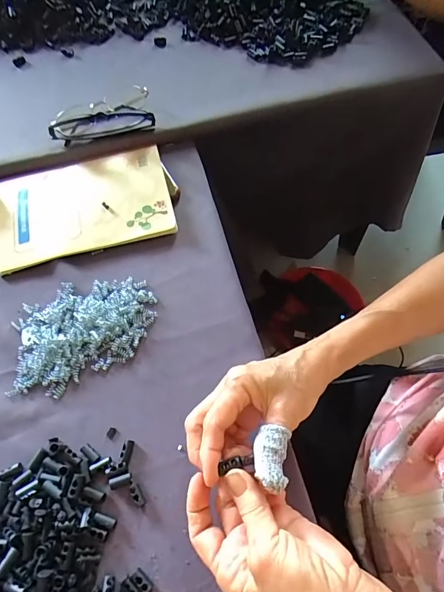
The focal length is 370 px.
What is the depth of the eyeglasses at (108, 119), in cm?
48.1
